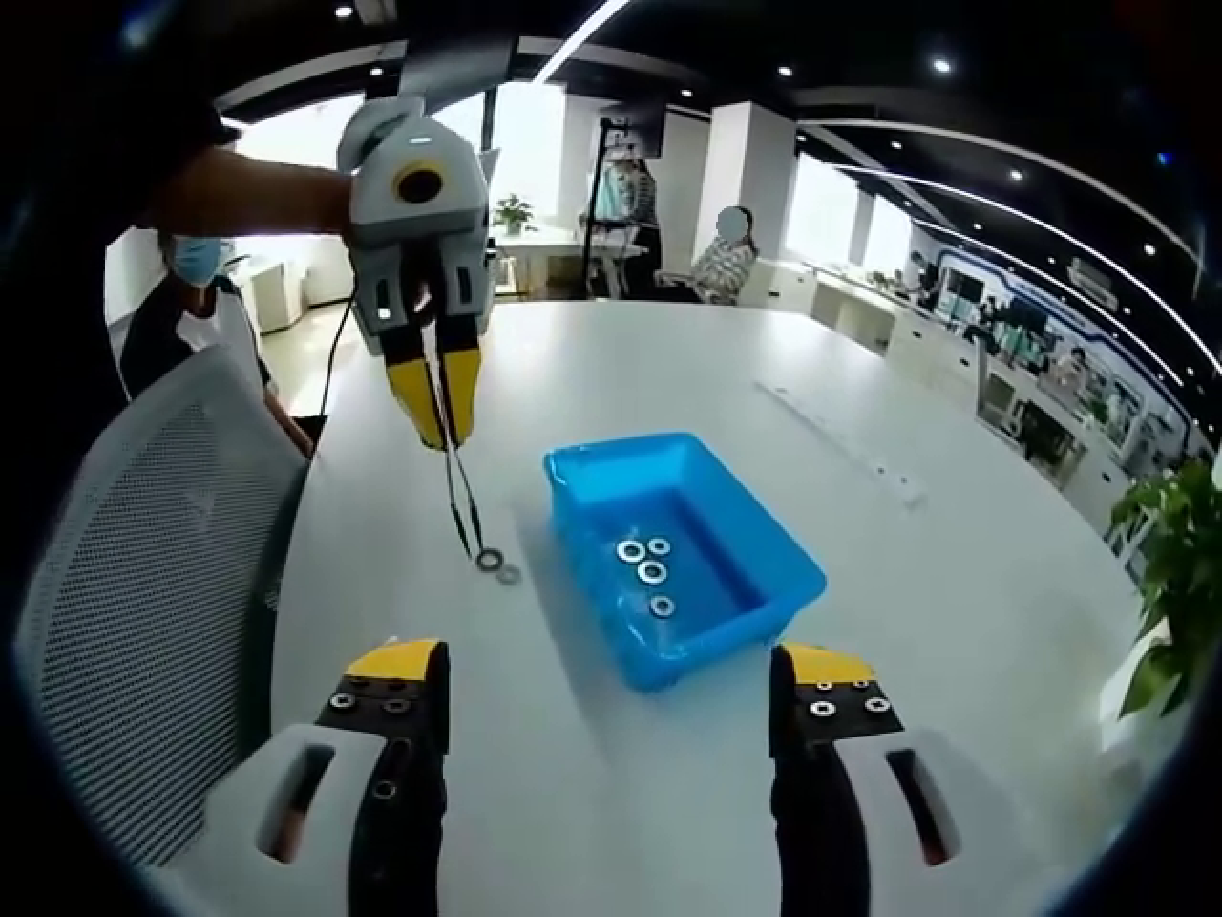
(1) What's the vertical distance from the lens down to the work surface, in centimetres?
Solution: About 21.1 cm
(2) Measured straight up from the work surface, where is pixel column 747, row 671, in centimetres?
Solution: About 0.0 cm
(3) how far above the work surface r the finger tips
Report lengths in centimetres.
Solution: About 8.8 cm
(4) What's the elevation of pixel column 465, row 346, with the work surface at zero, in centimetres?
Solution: About 14.1 cm
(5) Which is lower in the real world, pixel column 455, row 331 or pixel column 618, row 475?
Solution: Pixel column 618, row 475
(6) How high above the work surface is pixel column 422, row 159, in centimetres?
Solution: About 24.2 cm
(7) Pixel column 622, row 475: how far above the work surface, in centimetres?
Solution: About 2.6 cm
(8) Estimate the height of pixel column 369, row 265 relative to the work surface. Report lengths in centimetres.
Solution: About 18.5 cm
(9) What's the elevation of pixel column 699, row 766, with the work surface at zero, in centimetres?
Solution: About 0.0 cm
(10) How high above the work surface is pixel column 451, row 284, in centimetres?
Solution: About 16.9 cm
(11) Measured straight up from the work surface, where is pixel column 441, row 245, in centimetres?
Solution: About 19.0 cm
